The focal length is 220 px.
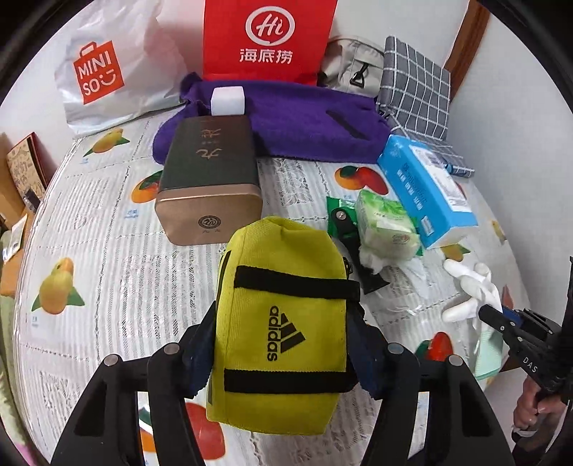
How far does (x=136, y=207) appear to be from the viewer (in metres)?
0.195

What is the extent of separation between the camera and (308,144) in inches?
9.73

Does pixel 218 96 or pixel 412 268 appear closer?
pixel 412 268

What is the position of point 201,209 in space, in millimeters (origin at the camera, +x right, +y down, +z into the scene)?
(-58, -29, 148)

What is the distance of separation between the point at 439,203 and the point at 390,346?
20.5 centimetres

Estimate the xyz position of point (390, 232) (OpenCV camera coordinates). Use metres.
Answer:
(0.091, -0.014, 0.170)

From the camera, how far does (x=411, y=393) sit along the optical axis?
0.164 ft

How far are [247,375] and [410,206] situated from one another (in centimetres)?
26.7

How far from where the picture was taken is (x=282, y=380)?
86 mm

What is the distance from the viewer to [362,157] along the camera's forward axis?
28.1 centimetres

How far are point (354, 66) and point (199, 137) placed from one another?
1.312 ft

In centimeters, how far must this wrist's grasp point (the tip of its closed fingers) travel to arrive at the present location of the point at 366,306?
9.3

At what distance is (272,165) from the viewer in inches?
9.96

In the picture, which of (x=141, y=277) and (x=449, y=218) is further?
(x=449, y=218)

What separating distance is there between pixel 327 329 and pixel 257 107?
0.364 meters

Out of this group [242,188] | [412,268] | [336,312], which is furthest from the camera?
[412,268]

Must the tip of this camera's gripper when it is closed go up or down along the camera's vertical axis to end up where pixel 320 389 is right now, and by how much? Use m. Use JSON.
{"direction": "down", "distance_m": 0.031}

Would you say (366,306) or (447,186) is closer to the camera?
(366,306)

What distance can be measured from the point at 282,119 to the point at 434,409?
37.8 centimetres

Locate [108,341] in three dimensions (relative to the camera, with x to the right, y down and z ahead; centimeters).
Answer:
(-14.5, 7.7, 12.8)

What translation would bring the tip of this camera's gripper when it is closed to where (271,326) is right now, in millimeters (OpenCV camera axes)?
(-5, 0, -36)

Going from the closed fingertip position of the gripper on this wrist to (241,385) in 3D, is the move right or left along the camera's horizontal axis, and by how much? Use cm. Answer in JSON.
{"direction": "left", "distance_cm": 1.8}

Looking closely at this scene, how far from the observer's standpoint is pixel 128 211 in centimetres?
19.1

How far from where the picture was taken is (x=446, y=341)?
7.00 inches

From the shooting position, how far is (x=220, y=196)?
14.3 cm

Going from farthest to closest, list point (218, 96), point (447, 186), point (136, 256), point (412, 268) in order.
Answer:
1. point (218, 96)
2. point (447, 186)
3. point (412, 268)
4. point (136, 256)

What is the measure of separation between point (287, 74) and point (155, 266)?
39.8 centimetres
